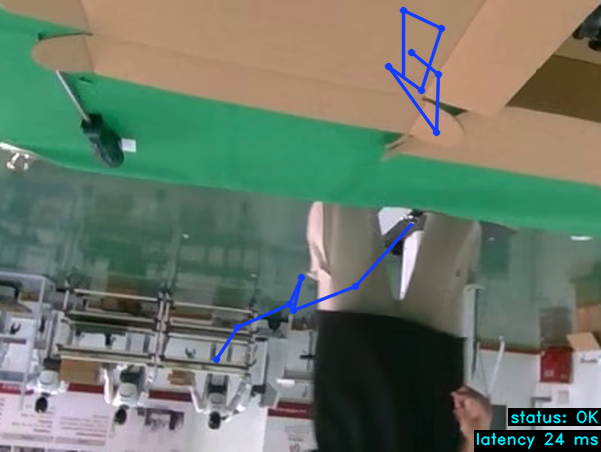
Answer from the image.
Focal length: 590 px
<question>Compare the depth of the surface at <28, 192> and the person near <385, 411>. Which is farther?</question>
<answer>the surface at <28, 192></answer>
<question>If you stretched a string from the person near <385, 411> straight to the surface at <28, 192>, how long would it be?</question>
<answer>9.6 feet</answer>
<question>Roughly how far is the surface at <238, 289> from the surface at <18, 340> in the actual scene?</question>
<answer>7.2 feet</answer>
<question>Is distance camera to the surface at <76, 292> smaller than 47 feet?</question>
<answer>yes</answer>
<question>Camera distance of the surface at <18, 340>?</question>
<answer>19.1 feet</answer>
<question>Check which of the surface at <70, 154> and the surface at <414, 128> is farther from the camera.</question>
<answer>the surface at <70, 154></answer>
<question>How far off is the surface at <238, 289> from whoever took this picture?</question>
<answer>18.0 feet</answer>
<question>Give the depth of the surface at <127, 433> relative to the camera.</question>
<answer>20.9 feet</answer>
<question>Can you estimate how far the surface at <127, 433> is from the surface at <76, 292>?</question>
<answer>5.3 feet</answer>
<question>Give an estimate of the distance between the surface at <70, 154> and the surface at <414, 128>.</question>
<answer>1.6 feet</answer>
